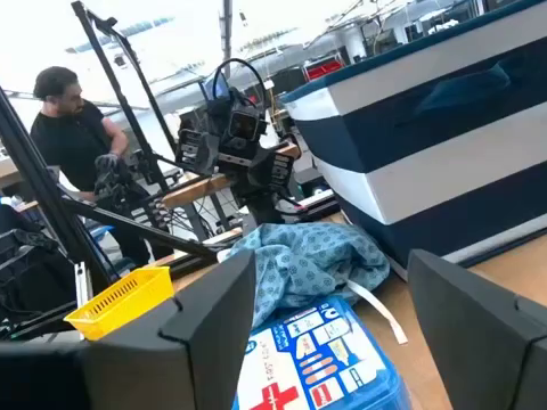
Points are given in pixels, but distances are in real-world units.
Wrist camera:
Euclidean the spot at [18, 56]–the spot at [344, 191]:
4.499 m
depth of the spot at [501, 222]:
0.403 m
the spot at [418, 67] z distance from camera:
0.337 m
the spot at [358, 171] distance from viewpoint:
0.390 m
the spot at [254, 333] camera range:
0.392 m
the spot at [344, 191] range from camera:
0.518 m
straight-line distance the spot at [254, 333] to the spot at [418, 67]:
0.312 m
